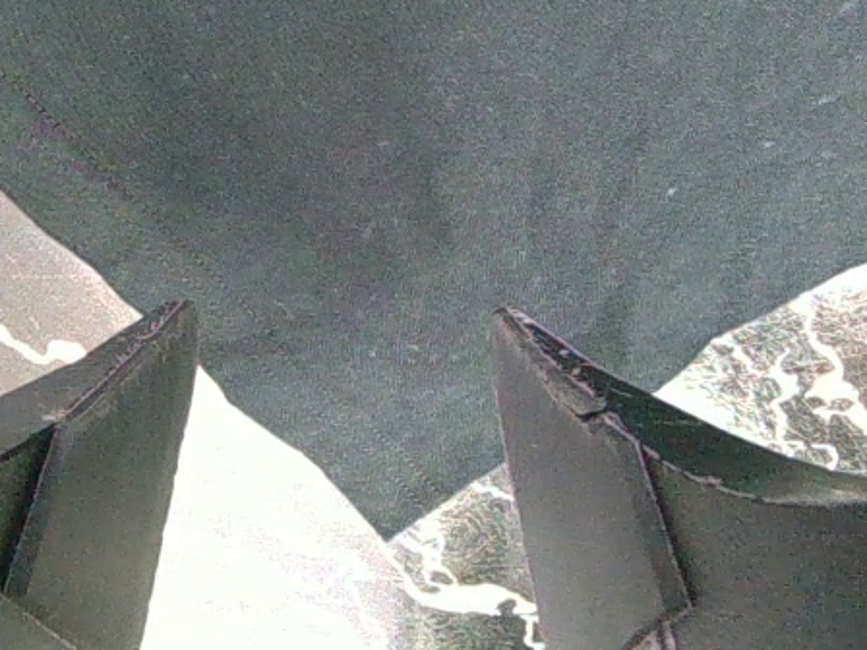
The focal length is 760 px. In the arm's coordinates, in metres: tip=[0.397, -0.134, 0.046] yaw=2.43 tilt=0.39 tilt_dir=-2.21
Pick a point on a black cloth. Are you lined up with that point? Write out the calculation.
Black cloth: at (358, 55)
Spot straight below the gripper: (347, 244)
Gap right in the picture ≈ 0.001 m
Gap up in the picture ≈ 0.046 m
Picture right, in the arm's axes = (cos(yaw), sin(yaw)) = (cos(2.43), sin(2.43)) = (-0.757, 0.653)
Picture up, in the arm's axes = (-sin(yaw), cos(yaw)) = (-0.653, -0.757)
Move = gap right × picture right + gap up × picture up = 0.001 × (-0.757, 0.653) + 0.046 × (-0.653, -0.757) = (-0.031, -0.034) m
New position = tip + move = (0.397, -0.134) + (-0.031, -0.034) = (0.366, -0.168) m
Length of the move = √((-0.031)² + (-0.034)²) = 0.046 m
Lined up (within 0.02 m)? 0.046 ≥ 0.02, so no
